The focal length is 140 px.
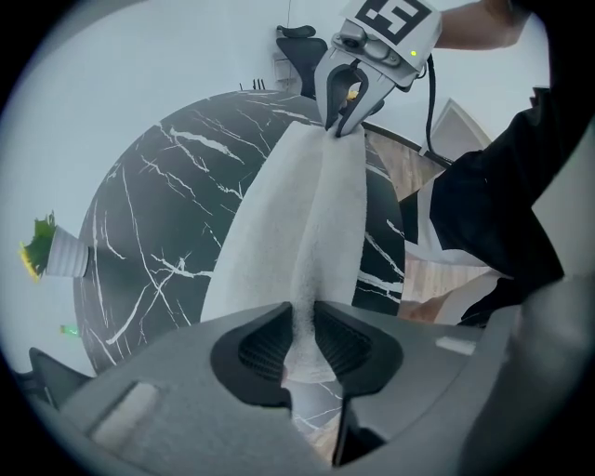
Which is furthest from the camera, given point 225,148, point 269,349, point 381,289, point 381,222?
point 225,148

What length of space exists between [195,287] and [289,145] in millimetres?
207

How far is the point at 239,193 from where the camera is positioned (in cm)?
15.1

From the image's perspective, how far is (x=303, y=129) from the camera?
7.54 inches

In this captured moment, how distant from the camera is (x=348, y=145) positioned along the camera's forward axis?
0.537ft

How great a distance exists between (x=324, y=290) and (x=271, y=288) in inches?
1.95

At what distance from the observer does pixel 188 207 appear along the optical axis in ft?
0.478

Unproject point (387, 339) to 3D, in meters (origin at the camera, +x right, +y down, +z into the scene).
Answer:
(0.039, 0.047, 0.048)

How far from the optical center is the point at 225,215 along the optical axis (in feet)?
0.465

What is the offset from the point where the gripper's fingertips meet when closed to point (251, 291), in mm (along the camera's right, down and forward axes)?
(-56, 2, 19)

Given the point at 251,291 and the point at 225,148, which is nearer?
the point at 251,291

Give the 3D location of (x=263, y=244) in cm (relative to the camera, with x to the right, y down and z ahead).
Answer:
(-3.7, 0.9, 14.0)

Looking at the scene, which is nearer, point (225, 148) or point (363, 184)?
point (363, 184)

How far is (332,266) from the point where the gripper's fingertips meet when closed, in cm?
3.7

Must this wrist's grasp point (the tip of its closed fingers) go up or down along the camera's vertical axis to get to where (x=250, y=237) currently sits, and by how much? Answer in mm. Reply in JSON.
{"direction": "up", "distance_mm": 51}

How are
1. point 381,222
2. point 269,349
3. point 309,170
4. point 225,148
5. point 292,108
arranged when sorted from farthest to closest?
point 292,108 → point 225,148 → point 309,170 → point 381,222 → point 269,349

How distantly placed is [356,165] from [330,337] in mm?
180

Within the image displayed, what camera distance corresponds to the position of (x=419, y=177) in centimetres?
108.4

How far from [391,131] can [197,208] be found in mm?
1905

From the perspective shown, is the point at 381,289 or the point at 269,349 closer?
the point at 269,349

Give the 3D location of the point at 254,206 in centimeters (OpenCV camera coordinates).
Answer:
(-5.0, -3.1, 14.9)

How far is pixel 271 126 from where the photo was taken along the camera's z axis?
199 mm

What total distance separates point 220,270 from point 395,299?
0.174 m

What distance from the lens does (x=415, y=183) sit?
1052mm

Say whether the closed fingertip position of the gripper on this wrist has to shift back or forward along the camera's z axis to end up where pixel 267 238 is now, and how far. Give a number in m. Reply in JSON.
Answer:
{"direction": "forward", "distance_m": 0.032}

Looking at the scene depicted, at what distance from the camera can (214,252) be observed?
0.420 ft

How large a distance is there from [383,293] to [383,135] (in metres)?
1.857
